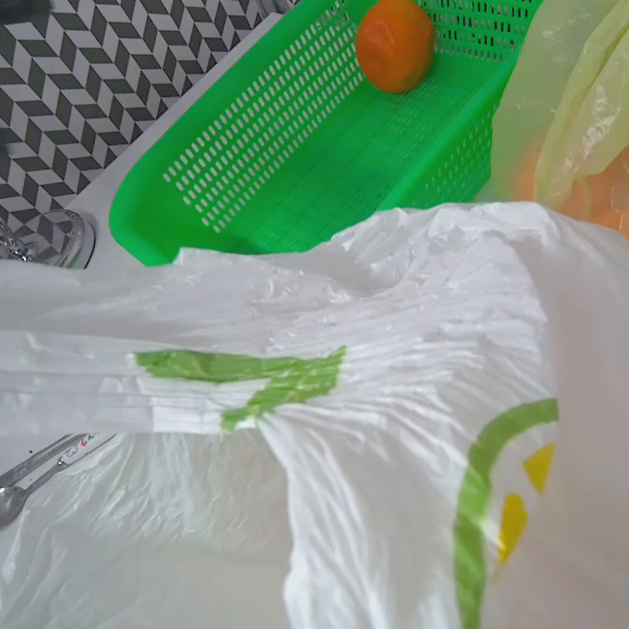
Looking at the orange at (397, 29), how wide is it in cm? Return JSON.
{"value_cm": 8.0}
What is the depth value of the orange at (397, 29) in cm? Return JSON.
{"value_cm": 49.2}
